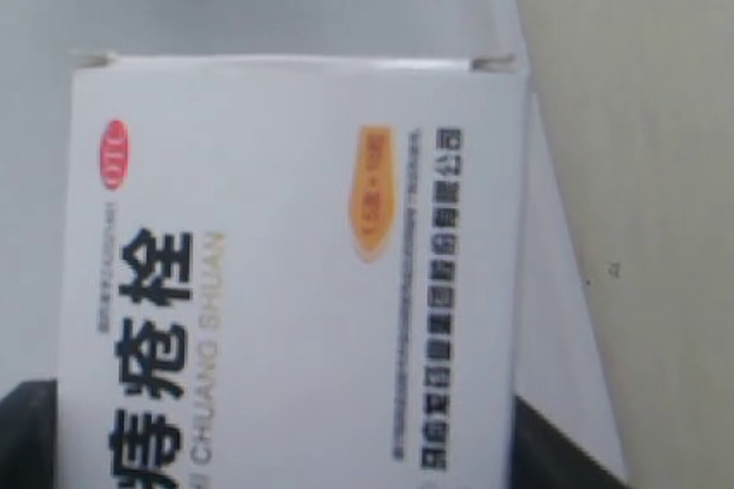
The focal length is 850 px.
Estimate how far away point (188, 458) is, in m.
0.108
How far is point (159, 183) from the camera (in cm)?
11.1
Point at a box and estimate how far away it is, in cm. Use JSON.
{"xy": [286, 353], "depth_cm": 10.6}
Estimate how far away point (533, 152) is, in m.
0.255
